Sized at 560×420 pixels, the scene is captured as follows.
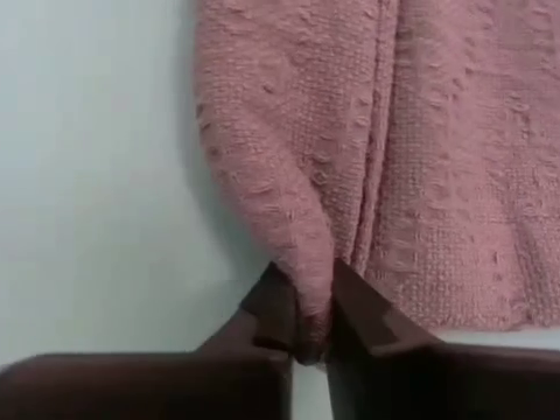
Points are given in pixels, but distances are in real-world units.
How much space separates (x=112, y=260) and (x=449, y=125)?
0.119 meters

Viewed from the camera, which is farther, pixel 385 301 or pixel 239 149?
pixel 239 149

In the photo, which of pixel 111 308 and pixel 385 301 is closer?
pixel 385 301

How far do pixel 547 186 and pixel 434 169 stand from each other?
49 mm

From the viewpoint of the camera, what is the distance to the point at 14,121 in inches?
4.54

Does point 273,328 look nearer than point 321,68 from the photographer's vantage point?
Yes

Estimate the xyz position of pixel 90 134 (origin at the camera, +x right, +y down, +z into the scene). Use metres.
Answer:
(-0.062, -0.025, 0.120)

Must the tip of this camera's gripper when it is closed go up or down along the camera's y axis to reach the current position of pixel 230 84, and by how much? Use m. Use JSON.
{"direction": "up", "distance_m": 0.057}

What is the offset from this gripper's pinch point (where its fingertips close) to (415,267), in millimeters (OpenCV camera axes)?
(38, -1, 13)

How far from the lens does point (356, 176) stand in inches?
4.72

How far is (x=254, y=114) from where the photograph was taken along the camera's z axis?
0.381 ft

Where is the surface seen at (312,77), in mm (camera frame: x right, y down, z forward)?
(10, -42, 121)

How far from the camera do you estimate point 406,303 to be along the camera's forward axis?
0.122 meters

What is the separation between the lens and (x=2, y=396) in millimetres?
34

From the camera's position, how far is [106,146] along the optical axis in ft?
0.396

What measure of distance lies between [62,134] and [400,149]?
11.0 cm

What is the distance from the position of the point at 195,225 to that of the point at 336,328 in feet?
0.198

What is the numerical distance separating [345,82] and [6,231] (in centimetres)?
11.4

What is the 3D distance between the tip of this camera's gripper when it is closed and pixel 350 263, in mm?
19

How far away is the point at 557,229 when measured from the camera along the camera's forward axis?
0.140m

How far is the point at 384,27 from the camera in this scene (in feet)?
0.410

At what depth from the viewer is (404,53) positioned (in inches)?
5.06

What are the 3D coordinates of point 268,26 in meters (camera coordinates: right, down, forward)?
(-0.004, -0.058, 0.119)

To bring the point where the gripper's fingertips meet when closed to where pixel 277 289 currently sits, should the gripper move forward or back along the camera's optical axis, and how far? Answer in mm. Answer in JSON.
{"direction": "back", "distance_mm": 27}
